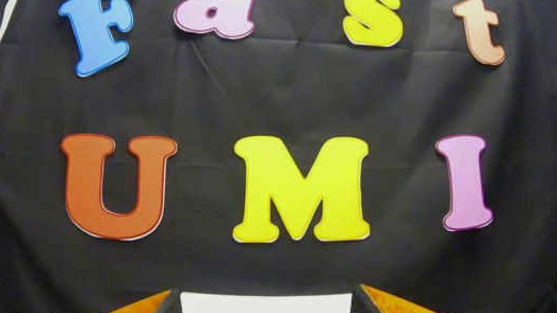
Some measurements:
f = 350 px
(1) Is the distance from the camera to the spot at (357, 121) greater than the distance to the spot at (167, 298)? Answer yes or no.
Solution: yes
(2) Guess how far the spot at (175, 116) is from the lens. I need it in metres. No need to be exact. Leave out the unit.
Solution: 0.80
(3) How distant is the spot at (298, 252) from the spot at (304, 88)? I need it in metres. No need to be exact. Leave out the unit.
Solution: 0.47
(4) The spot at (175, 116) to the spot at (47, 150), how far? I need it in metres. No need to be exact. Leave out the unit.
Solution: 0.35
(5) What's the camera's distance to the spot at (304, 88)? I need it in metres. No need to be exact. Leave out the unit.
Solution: 0.84
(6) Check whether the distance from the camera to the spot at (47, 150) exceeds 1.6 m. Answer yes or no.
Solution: no
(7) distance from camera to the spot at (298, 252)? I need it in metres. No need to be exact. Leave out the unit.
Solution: 0.80
